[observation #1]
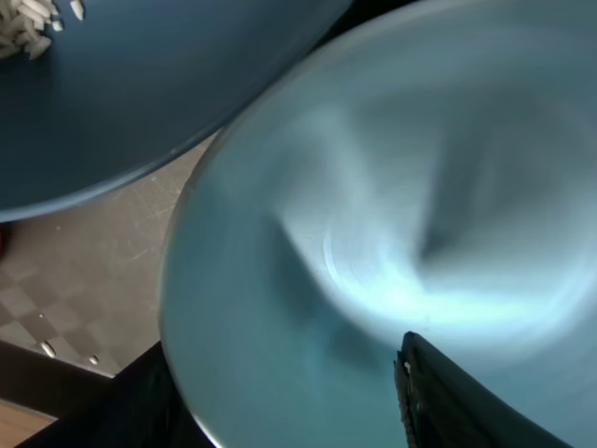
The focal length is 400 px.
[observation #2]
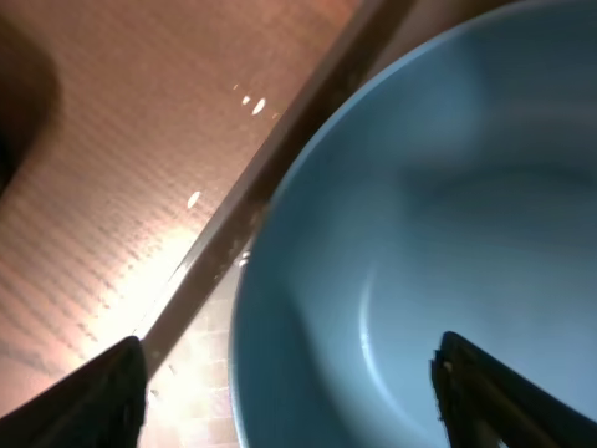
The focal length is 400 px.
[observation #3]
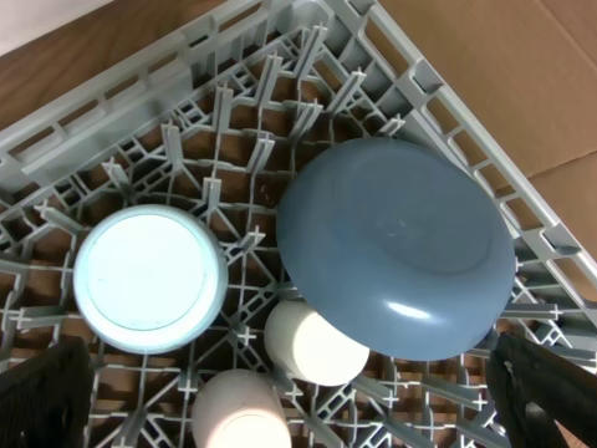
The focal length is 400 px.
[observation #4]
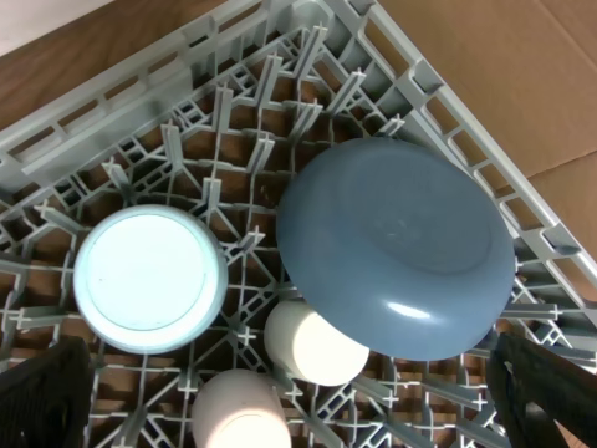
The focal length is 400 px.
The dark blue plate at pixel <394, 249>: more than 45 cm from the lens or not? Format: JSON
{"estimate": false}
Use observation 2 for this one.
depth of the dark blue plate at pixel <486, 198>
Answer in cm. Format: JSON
{"estimate_cm": 15.5}
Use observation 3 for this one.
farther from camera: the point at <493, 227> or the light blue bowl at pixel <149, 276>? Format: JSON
{"estimate": "point at <493, 227>"}
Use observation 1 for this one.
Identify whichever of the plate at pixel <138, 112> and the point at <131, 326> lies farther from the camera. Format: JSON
{"estimate": "point at <131, 326>"}
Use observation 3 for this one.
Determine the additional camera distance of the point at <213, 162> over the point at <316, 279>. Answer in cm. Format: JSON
{"estimate_cm": 9.9}
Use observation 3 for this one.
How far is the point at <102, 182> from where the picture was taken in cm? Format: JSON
{"estimate_cm": 36.4}
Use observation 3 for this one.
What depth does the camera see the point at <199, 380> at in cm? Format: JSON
{"estimate_cm": 34.4}
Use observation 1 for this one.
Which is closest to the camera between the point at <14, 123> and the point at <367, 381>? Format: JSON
{"estimate": "point at <14, 123>"}
